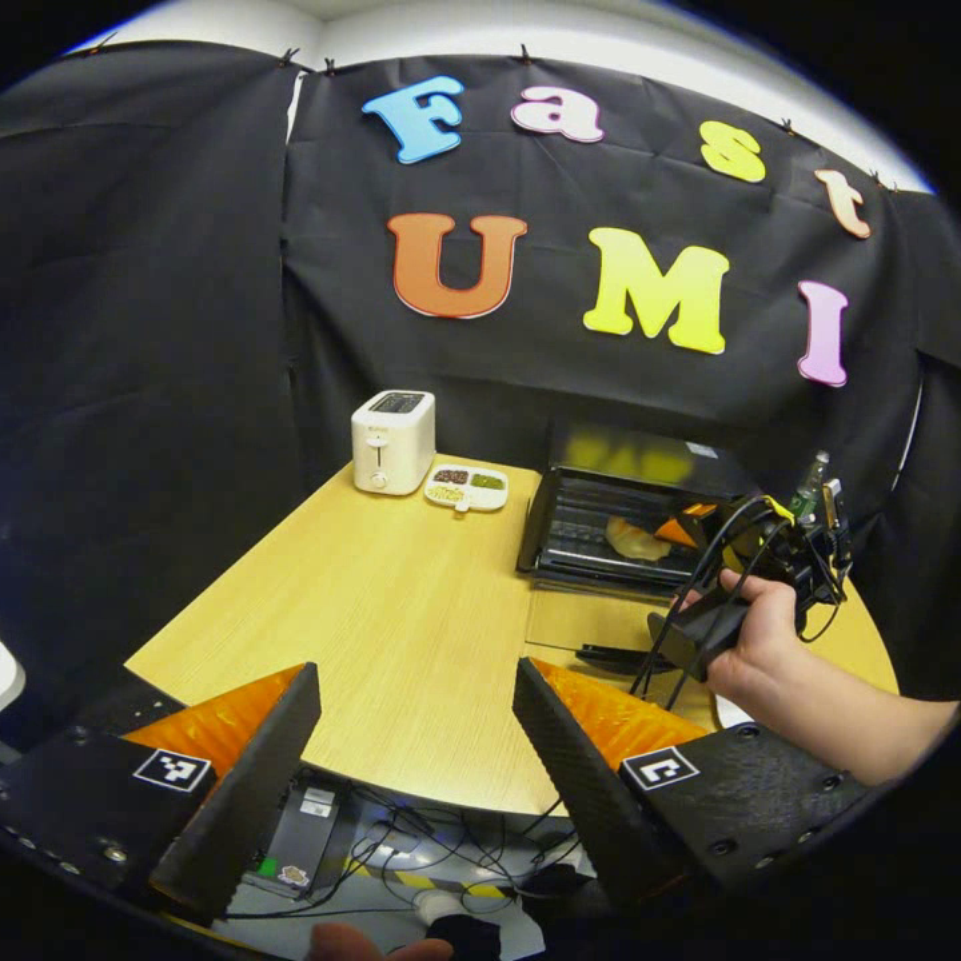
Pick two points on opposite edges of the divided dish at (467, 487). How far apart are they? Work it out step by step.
True size ≈ 14.8 cm
Edges: (422, 488), (506, 488)
Apparent size = 506 − 422 = 84 px
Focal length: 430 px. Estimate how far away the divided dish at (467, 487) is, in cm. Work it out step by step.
Depth = focal length × true size / apparent size = 430 × 14.8 / 84 = 75.8 cm
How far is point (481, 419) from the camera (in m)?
0.919
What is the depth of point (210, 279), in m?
0.623
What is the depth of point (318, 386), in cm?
95.3
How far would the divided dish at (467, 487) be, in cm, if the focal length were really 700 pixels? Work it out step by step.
Depth = focal length × true size / apparent size = 700 × 14.8 / 84 = 123.3 cm
